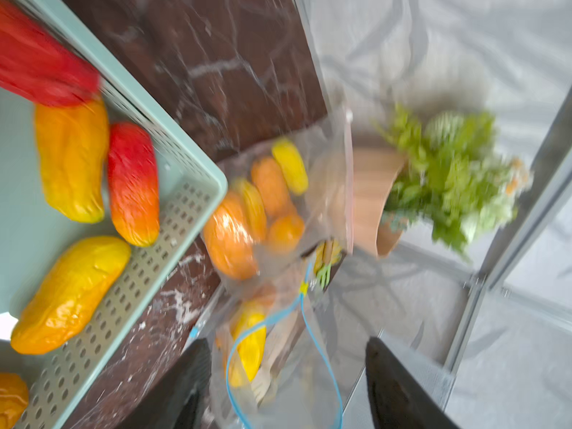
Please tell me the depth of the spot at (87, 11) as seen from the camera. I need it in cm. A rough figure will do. 21 centimetres
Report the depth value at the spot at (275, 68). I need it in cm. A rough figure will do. 38 centimetres
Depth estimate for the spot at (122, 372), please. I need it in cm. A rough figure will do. 35 centimetres
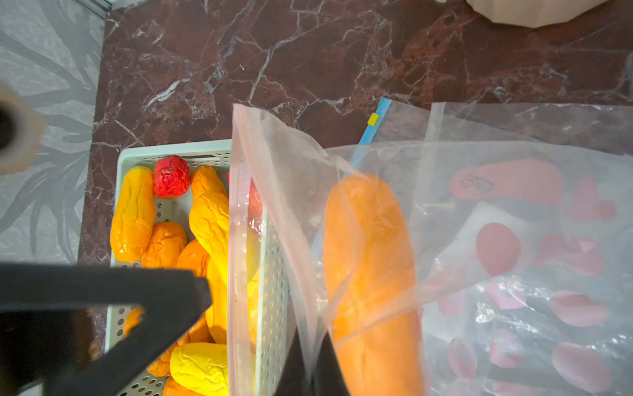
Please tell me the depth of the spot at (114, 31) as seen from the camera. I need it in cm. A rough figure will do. 48 centimetres
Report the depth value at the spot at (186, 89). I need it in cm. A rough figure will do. 40 centimetres
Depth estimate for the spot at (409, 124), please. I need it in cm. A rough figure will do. 26 centimetres
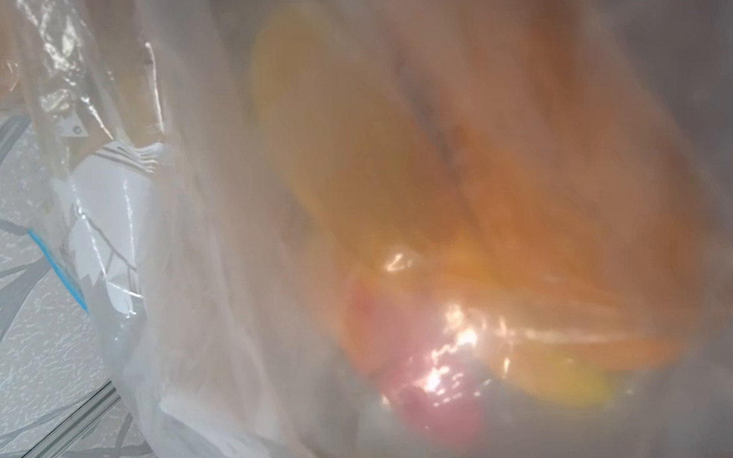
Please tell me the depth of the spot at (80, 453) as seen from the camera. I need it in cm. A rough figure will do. 74 centimetres
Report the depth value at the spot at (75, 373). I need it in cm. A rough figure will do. 70 centimetres
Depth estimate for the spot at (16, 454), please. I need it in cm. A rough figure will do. 67 centimetres
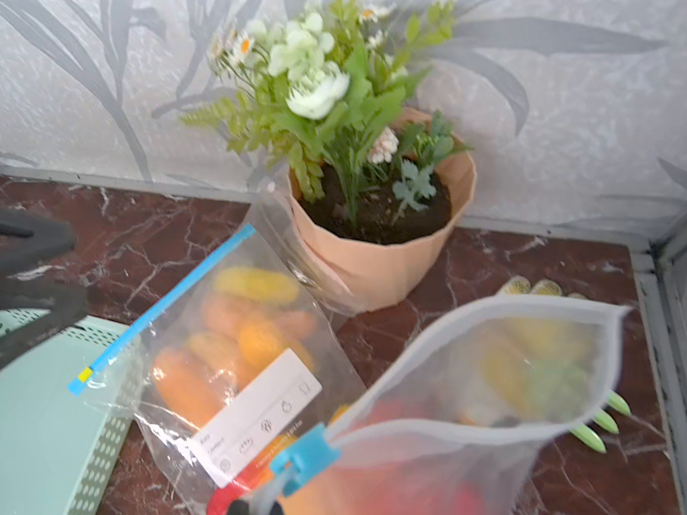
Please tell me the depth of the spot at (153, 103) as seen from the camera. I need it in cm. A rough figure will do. 60 centimetres
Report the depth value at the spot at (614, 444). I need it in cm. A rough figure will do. 54 centimetres
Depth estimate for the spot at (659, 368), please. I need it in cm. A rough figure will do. 60 centimetres
